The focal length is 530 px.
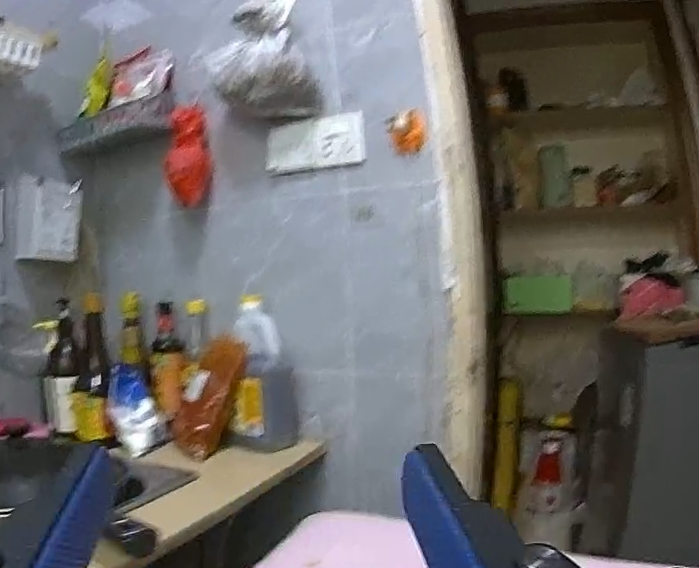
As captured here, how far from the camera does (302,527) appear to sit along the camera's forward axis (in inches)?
20.39

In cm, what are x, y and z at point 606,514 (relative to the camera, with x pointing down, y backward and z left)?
(59.2, -121.6, -72.0)

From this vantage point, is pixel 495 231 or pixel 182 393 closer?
pixel 182 393

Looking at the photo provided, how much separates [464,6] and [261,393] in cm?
145.6

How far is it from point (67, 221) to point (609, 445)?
142.2 centimetres

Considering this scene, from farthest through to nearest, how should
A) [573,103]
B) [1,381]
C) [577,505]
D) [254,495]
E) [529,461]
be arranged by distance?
[573,103]
[529,461]
[577,505]
[1,381]
[254,495]

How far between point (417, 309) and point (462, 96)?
0.36 m

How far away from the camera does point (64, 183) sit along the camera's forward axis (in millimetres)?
991

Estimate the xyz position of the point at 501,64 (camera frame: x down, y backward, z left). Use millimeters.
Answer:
(-912, -2039, -666)

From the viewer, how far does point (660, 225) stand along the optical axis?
1824 mm

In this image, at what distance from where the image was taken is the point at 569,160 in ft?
6.42

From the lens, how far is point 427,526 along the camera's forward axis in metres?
0.10

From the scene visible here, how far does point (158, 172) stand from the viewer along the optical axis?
1.01 meters

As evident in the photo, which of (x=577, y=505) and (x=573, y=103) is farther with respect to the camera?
(x=573, y=103)

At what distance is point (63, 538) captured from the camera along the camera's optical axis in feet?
0.26

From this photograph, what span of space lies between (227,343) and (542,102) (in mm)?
1731

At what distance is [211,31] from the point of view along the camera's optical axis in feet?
3.15

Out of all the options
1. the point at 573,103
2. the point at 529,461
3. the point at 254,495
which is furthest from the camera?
the point at 573,103

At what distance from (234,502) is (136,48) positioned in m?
0.96

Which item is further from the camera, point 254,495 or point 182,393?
point 182,393

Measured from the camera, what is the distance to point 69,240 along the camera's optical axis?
36.40 inches

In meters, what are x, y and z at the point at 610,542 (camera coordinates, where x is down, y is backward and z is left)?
(0.629, -1.120, -0.697)

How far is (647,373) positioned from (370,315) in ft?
2.12
